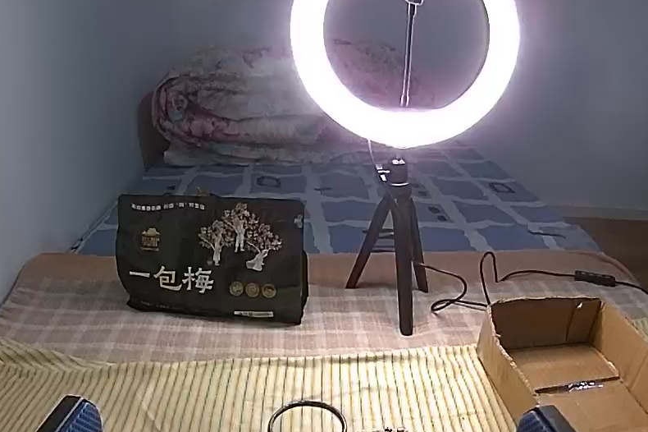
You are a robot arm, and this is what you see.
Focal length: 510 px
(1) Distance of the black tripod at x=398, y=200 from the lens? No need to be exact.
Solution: 59 centimeters
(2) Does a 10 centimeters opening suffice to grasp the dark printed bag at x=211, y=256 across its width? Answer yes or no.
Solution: no
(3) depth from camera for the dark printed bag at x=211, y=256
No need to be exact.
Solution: 60 centimeters
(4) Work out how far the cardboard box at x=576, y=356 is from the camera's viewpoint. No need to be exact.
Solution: 52 centimeters
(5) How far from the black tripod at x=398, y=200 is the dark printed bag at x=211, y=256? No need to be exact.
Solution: 23 centimeters
